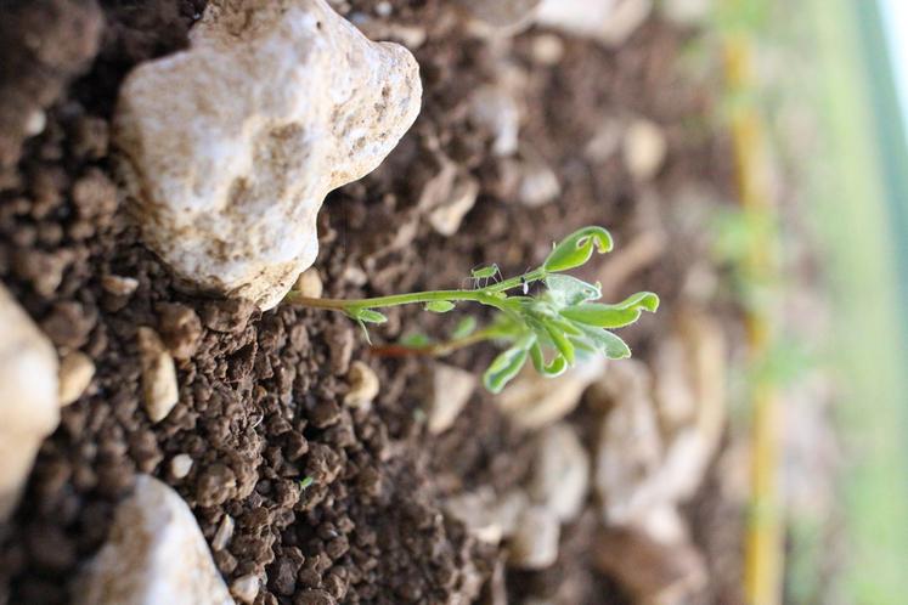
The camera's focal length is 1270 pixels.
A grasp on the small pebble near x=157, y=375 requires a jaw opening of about 0.7 cm.
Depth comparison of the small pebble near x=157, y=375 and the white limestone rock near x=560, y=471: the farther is the white limestone rock.
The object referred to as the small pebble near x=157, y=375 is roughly 1.8 cm long.
